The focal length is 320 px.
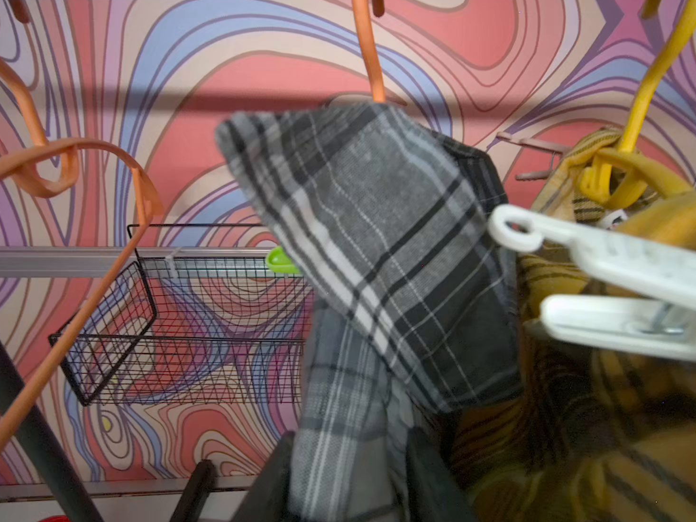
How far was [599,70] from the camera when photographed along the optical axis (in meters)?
0.393

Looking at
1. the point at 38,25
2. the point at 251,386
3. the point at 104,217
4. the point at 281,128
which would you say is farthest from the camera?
the point at 251,386

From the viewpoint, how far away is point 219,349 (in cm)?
55.2

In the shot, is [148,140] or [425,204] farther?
[148,140]

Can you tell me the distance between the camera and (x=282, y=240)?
88mm

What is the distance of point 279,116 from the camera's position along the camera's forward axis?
3.12 inches

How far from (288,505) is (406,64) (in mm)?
439

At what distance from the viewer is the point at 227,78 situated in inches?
15.77

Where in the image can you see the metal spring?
(660,325)

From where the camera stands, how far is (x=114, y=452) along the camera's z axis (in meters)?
0.627

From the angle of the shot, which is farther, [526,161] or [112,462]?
[112,462]

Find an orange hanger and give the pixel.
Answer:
(367, 43)

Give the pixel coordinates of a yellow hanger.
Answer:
[645, 93]

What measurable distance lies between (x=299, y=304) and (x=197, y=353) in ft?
0.653

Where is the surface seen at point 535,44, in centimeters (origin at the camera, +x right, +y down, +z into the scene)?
(23.0, -24.7, 38.5)

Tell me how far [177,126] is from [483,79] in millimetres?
394

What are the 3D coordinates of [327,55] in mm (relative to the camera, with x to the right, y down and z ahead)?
(-25, -236, 396)

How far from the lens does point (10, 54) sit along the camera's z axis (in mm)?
379

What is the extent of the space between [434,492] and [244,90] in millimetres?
444

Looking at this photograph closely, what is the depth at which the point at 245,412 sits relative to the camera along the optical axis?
60.7 cm
